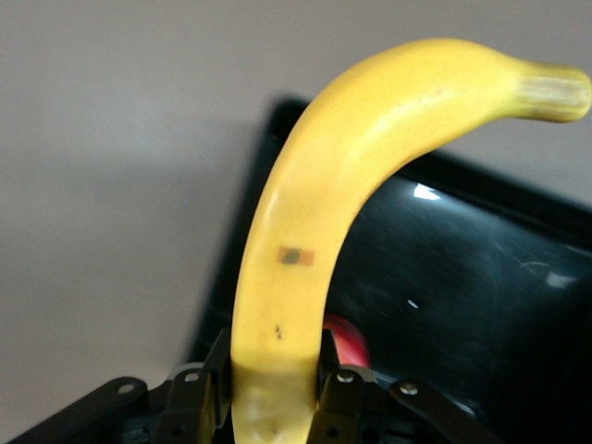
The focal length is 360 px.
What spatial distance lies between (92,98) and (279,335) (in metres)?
0.312

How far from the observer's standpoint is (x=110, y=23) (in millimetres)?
315

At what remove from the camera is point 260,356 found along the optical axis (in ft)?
0.415

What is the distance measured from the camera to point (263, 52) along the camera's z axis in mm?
307

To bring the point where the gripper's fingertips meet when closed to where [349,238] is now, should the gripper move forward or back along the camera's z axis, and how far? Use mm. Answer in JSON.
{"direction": "forward", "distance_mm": 153}

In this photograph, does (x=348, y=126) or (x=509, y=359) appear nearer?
(x=348, y=126)

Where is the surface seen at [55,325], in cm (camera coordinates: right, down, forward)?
(-24.3, 9.9, 35.6)

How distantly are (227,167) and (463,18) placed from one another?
23.3cm

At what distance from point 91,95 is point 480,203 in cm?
36.0

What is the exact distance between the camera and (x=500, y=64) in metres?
0.116

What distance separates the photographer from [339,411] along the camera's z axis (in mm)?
93

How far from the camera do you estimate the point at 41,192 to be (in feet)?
1.117

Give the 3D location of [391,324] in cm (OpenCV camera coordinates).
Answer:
(8.4, 8.9, 32.3)

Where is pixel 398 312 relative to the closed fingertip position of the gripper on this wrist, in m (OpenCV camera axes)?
(0.099, 0.015, 0.157)

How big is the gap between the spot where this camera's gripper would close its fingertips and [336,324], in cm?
14.0

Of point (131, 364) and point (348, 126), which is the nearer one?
point (348, 126)

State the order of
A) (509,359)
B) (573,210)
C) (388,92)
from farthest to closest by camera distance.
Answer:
1. (509,359)
2. (573,210)
3. (388,92)

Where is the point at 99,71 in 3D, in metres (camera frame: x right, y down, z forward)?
(-0.180, -0.140, 0.321)

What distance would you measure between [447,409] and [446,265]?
0.231m

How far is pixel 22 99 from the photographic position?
33.1cm

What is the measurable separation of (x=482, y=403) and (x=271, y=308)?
301 millimetres

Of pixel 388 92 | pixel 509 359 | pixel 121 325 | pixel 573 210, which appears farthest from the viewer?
pixel 121 325

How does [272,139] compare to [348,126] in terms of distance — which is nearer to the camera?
[348,126]

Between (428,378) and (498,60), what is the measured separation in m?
0.291

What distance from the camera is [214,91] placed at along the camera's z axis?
31.4cm

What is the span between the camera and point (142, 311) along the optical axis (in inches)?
13.60

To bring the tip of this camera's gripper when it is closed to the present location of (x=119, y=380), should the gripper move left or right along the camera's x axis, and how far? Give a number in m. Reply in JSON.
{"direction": "left", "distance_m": 0.046}
